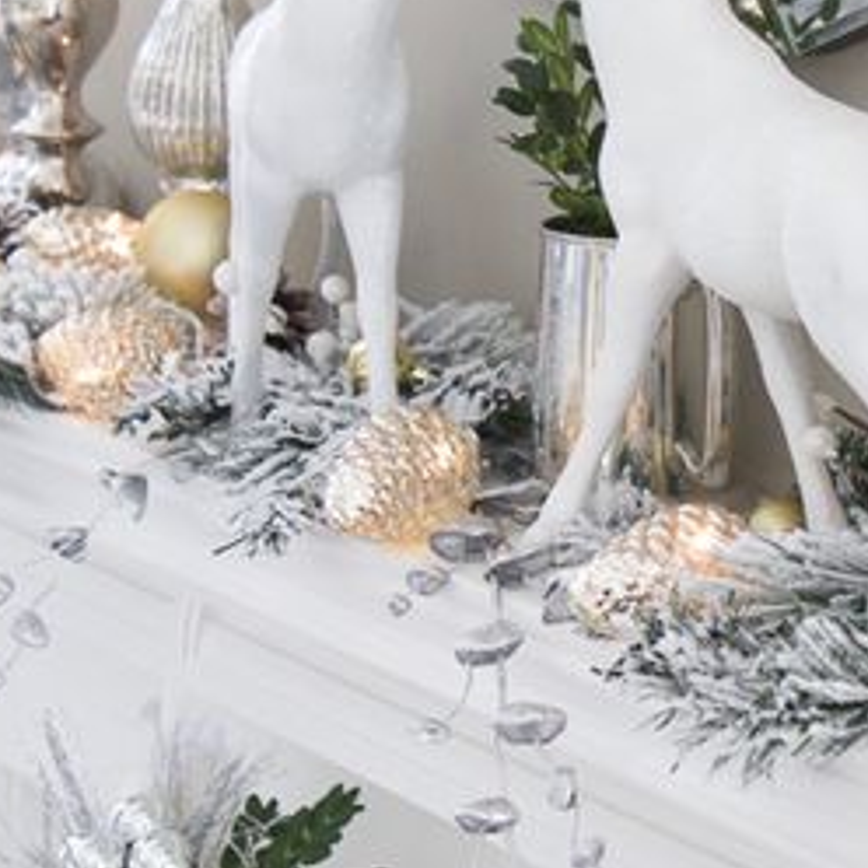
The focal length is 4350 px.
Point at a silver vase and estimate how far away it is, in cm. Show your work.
Pixel: (659, 390)
Edge pixels: (544, 229), (715, 488)
Size in pixels = √((715 − 544)² + (488 − 229)²) = 310 px
Physical size ≈ 11.3 cm
Depth = focal length × physical size / size in pixels = 4350 × 11.3 / 310 = 158.6 cm
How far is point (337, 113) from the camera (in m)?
1.604
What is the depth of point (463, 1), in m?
1.821
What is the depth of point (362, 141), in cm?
161.0
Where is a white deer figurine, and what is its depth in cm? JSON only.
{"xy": [740, 106], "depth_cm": 143.7}
